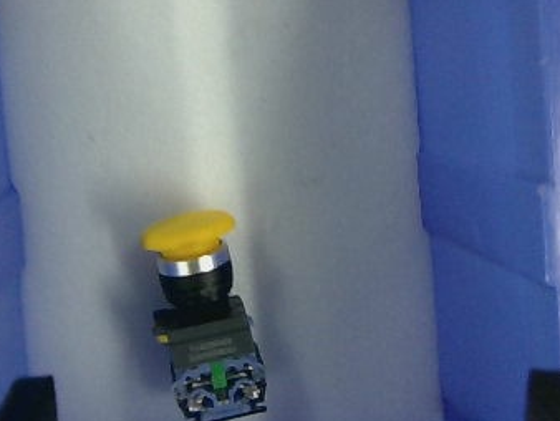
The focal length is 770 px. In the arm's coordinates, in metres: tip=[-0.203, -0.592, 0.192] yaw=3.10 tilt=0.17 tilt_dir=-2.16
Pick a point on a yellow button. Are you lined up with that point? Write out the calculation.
Yellow button: pixel (202, 320)
Spot straight below the gripper: (230, 275)
Offset right in the picture ≈ -0.011 m
Offset up in the picture ≈ -0.017 m
Picture right, in the arm's axes = (cos(yaw), sin(yaw)) = (cos(3.10), sin(3.10)) = (-0.999, 0.042)
Picture up, in the arm's axes = (-sin(yaw), cos(yaw)) = (-0.042, -0.999)
Move = offset right × picture right + offset up × picture up = -0.011 × (-0.999, 0.042) + (-0.017) × (-0.042, -0.999) = (0.012, 0.017) m
Goal = tip + move = (-0.203, -0.592) + (0.012, 0.017) = (-0.191, -0.575) m
Length of the move = √(0.012² + 0.017²) = 0.021 m
Lined up (within 0.02 m)? 0.021 ≥ 0.02, so no
